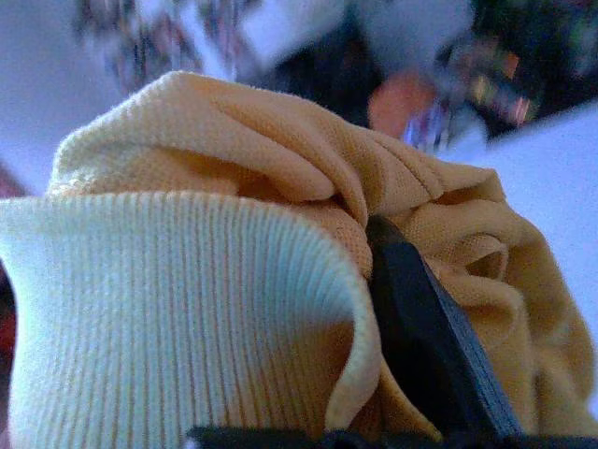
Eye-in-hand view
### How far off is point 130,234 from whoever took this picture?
I'd estimate 2.2 inches.

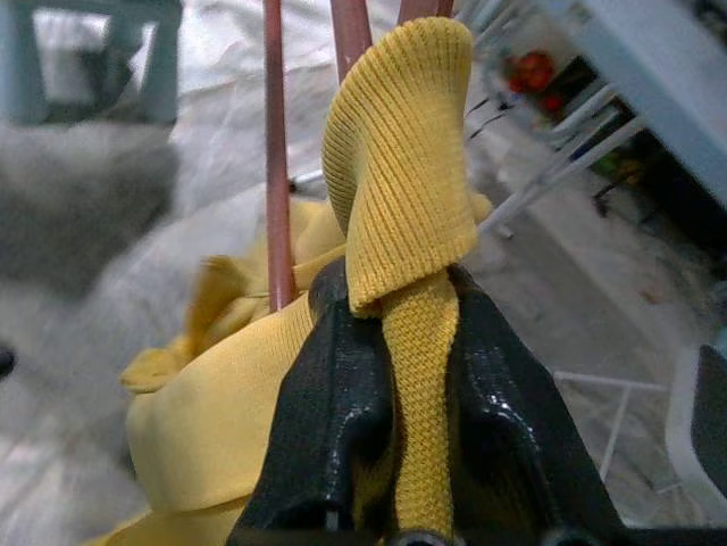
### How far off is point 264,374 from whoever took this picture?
I'd estimate 4.4 inches.

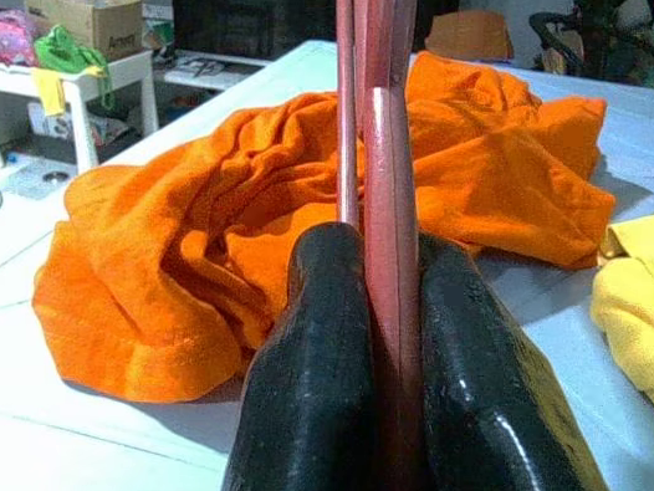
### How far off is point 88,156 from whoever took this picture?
I'd estimate 68.7 inches.

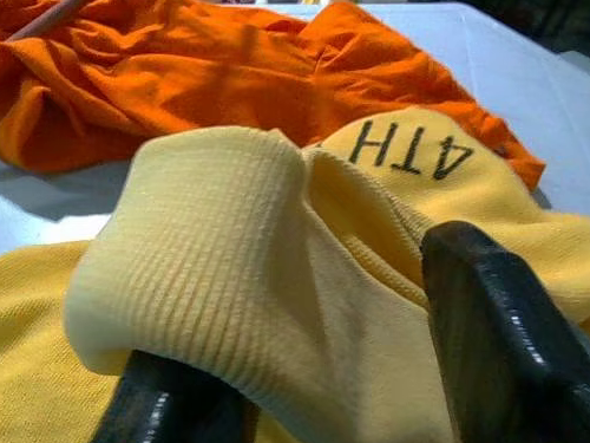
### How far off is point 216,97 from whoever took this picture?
I'd estimate 10.1 inches.

